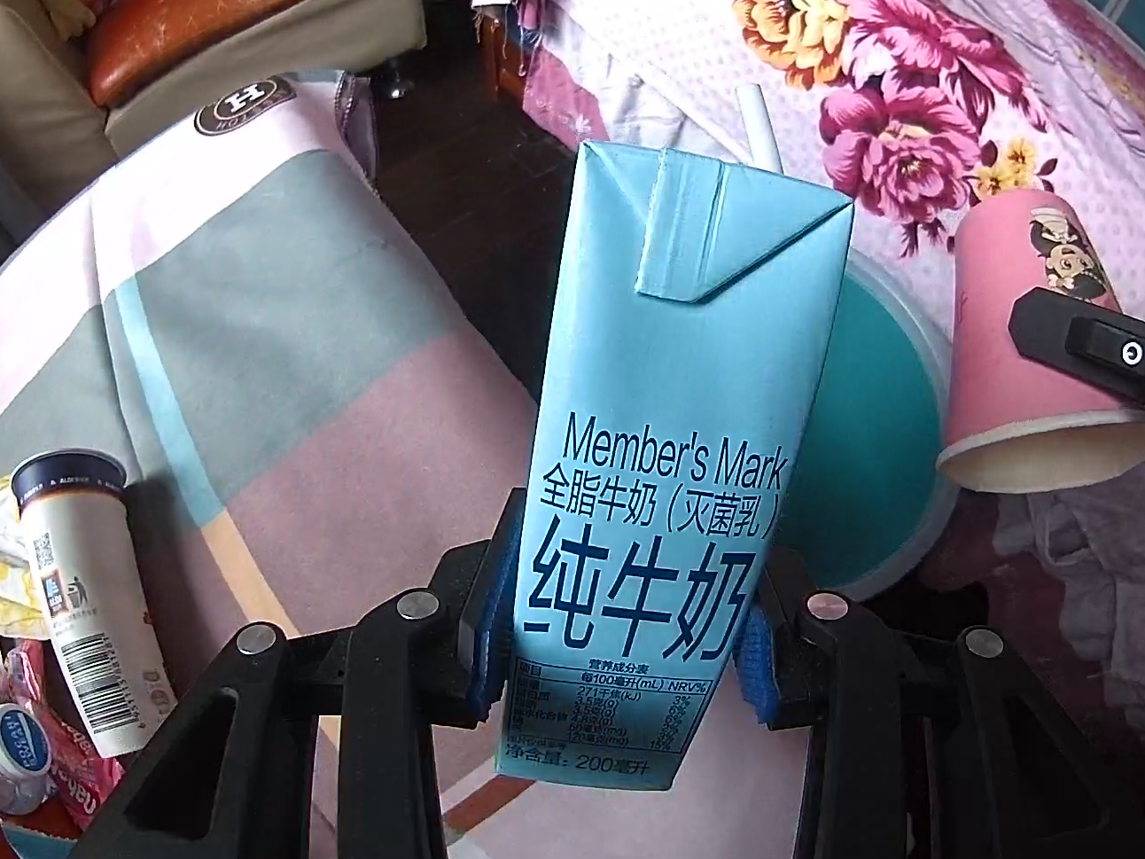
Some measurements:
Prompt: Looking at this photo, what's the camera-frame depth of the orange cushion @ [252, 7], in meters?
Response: about 0.579 m

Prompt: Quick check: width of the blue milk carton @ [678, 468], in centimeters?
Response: about 3.9 cm

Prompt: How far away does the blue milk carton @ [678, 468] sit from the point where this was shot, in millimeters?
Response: about 77 mm

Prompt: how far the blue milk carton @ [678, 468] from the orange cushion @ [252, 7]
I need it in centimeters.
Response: about 98.0 cm

